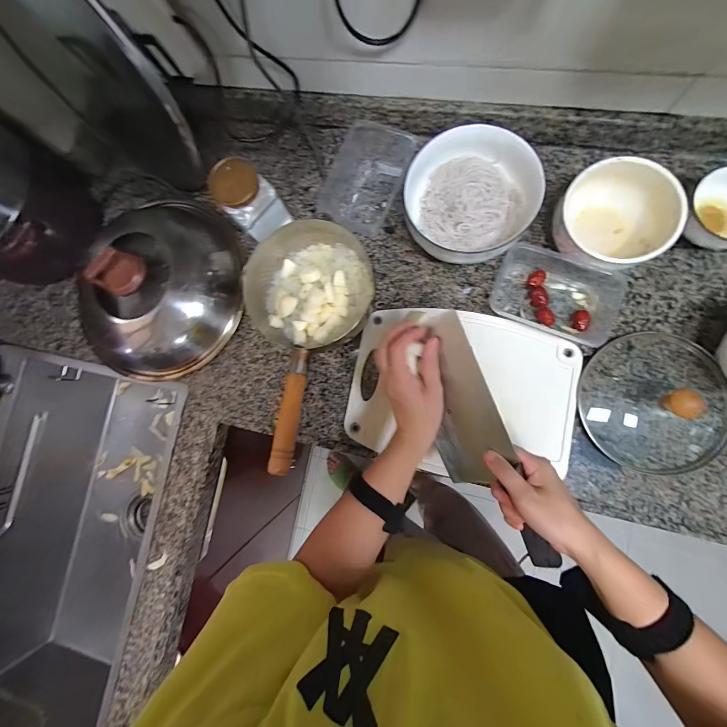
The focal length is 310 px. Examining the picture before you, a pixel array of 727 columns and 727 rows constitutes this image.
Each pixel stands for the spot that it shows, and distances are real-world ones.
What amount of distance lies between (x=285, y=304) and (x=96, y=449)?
0.705m

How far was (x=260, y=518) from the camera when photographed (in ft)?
3.921

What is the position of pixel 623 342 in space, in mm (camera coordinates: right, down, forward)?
(404, -33, 484)

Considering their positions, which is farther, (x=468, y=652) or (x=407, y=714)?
(x=468, y=652)

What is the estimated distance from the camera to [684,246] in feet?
1.603

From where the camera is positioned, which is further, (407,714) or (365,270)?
(365,270)

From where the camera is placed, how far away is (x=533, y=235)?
0.519 m

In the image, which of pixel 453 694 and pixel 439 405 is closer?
pixel 453 694

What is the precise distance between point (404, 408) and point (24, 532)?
0.962 m

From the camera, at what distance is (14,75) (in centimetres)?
48.6

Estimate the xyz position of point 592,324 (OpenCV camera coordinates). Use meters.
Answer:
(0.360, -0.062, 0.489)

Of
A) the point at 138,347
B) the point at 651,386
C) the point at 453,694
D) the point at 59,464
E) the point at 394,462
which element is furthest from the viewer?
the point at 59,464

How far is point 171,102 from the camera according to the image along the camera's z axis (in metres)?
0.405

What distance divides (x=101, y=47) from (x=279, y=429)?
61.0 centimetres

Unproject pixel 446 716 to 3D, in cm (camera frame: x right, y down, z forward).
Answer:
(5.5, 23.6, 20.8)

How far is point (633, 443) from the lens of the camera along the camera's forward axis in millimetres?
465

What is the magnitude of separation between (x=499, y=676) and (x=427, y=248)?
478 mm

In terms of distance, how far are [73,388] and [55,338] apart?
16.9 centimetres

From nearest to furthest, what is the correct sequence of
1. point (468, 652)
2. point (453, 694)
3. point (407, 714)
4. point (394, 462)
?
point (407, 714)
point (453, 694)
point (468, 652)
point (394, 462)

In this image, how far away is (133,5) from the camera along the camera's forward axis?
16.24 inches

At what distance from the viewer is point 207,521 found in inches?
23.30

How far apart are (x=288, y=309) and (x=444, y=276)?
274 mm

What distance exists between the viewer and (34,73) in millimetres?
504
